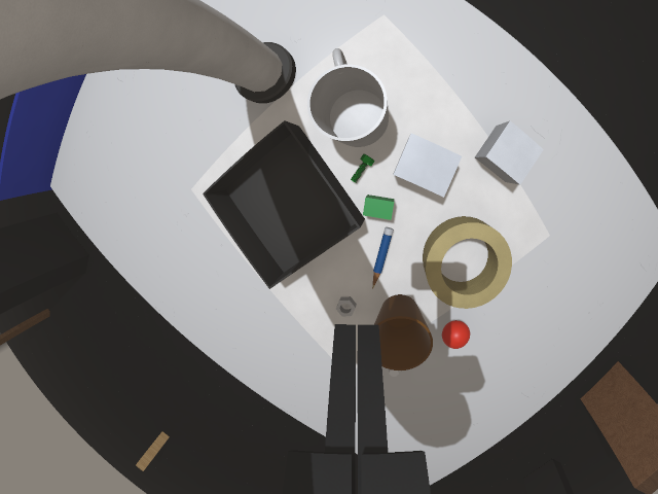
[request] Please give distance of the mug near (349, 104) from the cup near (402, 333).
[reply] Roughly 33.1 cm
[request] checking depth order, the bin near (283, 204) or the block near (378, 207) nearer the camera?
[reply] The block
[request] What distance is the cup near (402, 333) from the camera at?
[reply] Roughly 43.9 cm
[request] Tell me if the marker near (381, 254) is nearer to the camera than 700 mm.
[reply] Yes
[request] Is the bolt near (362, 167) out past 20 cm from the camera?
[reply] Yes
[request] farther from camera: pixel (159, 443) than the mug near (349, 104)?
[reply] Yes
